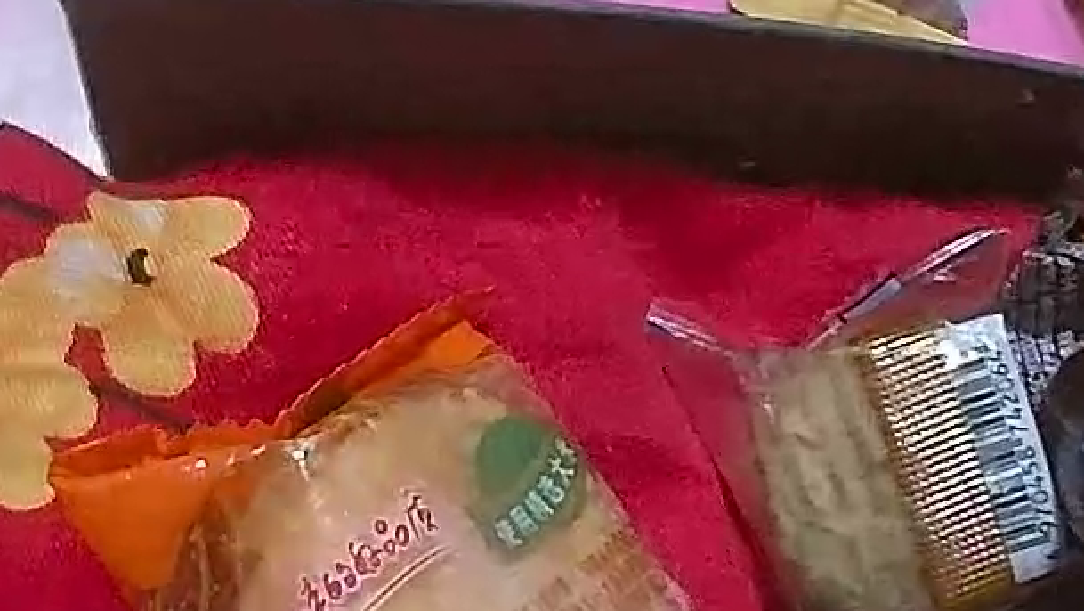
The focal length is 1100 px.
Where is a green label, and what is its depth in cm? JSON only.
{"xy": [529, 476], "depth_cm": 10.7}
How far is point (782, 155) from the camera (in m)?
0.140
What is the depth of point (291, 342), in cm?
11.9
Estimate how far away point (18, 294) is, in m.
0.109
